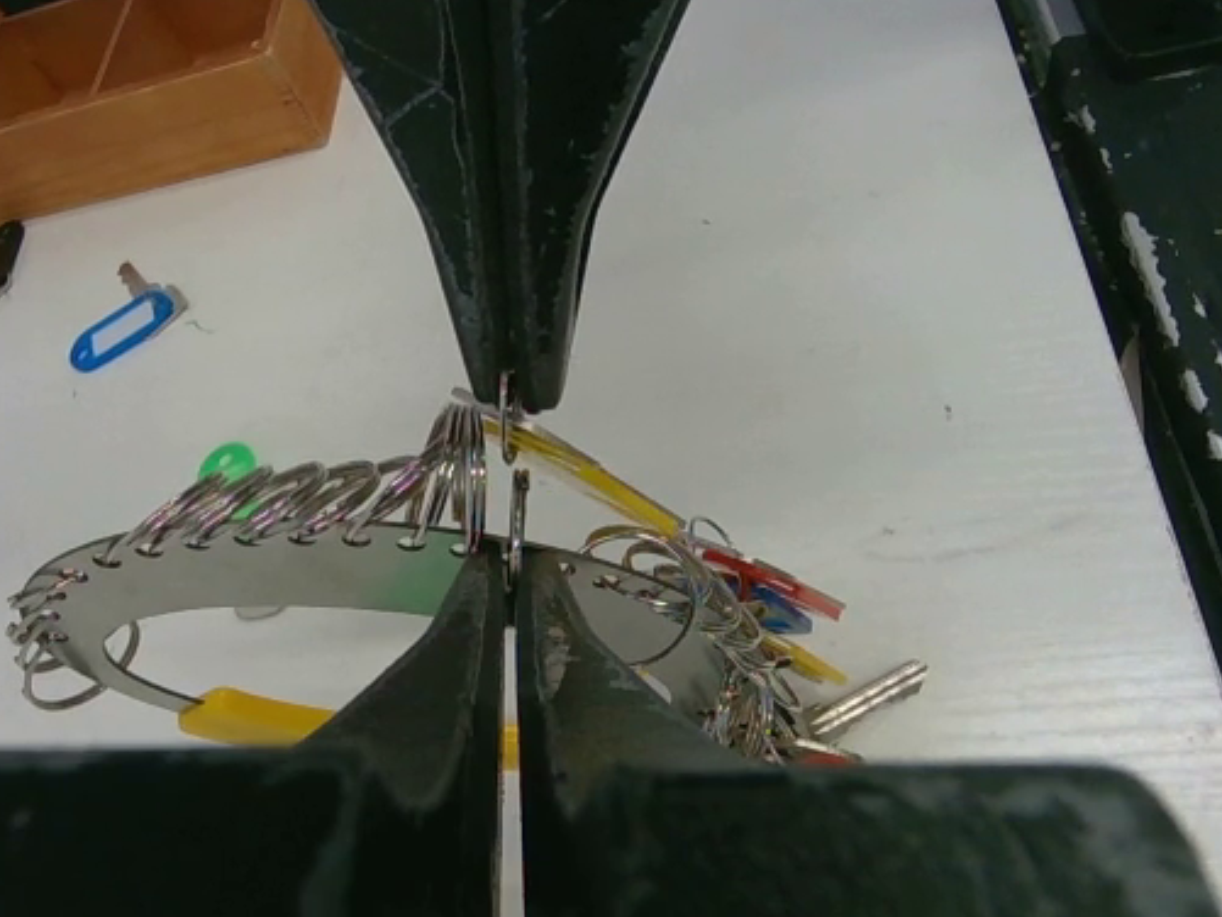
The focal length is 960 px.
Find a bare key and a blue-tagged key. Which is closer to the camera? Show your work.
Bare key: at (830, 720), depth: about 22.6 cm
Blue-tagged key: at (157, 306), depth: about 38.4 cm
Comparison: 22.6 < 38.4
Answer: bare key
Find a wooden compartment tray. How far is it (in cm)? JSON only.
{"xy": [152, 108], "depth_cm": 39.1}
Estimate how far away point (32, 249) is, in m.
0.440
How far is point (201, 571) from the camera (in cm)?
14.2
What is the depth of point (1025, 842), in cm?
3.2
